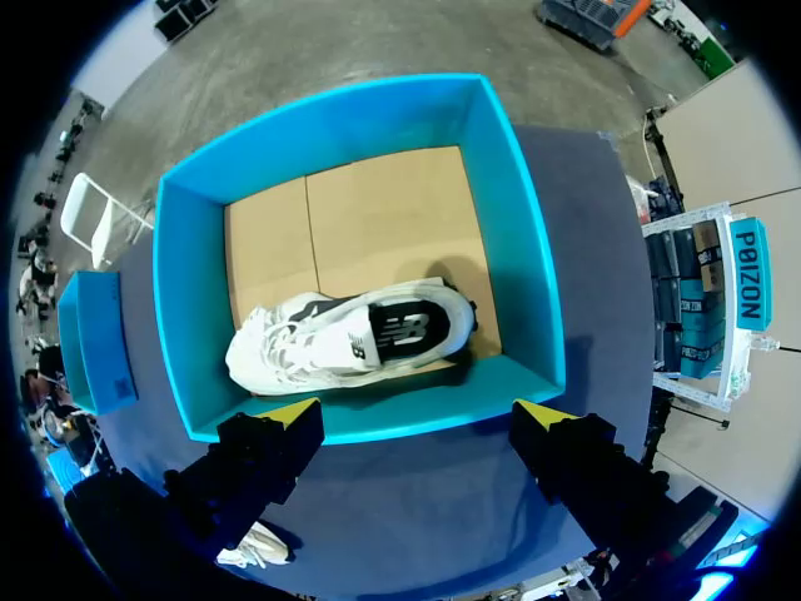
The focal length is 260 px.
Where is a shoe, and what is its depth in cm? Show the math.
Position in the image: (313, 343)
Opposite edges: (345, 298), (355, 385)
Span in pixels = sqrt((355 - 345)^2 + (385 - 298)^2) = 88 px
Actual span ≈ 8.0 cm
Distance from the camera = focal length * actual span / span in pixels = 260 * 8.0 / 88 = 23.6 cm
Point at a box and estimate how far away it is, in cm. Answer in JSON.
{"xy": [338, 128], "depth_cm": 22.5}
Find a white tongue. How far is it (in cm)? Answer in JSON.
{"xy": [343, 344], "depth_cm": 22.2}
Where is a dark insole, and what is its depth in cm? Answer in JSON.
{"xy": [407, 328], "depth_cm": 27.2}
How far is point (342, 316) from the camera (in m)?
0.230
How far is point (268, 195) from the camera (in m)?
0.303
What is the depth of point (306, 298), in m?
0.274
